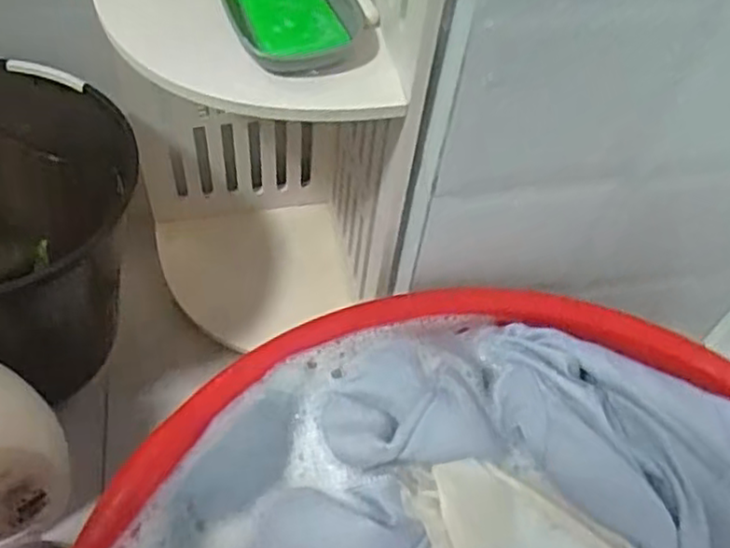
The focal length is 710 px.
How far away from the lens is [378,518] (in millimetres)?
443

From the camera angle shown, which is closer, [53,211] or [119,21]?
[119,21]

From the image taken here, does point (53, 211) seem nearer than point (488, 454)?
No

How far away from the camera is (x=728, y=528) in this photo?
0.47 metres

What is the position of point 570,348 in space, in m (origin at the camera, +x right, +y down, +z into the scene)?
(0.147, 0.053, 0.525)

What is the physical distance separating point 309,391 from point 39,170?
0.39m

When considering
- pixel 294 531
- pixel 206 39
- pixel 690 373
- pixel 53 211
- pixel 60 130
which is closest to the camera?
pixel 294 531

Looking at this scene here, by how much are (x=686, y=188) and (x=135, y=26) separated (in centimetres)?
42.4

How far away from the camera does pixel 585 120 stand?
448 millimetres

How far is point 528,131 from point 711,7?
0.12m

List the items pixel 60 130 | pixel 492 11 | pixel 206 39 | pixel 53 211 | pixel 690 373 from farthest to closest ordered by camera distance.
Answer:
pixel 53 211, pixel 60 130, pixel 690 373, pixel 206 39, pixel 492 11

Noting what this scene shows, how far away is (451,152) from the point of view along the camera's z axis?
1.523ft

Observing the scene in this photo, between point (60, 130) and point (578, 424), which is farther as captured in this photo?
point (60, 130)

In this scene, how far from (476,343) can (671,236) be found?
0.587 feet

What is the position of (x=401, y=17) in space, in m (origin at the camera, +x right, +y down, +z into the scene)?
(0.023, -0.160, 0.435)

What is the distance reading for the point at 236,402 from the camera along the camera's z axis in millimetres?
493

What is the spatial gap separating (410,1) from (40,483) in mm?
467

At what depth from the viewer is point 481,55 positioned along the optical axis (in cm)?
40.2

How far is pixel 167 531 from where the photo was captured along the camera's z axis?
17.09 inches

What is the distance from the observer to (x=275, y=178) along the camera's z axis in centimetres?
77.4

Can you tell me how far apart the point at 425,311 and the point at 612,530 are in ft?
0.62

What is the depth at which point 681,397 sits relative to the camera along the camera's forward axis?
0.52 metres

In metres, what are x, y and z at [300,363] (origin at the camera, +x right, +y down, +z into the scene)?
(-0.047, 0.064, 0.513)
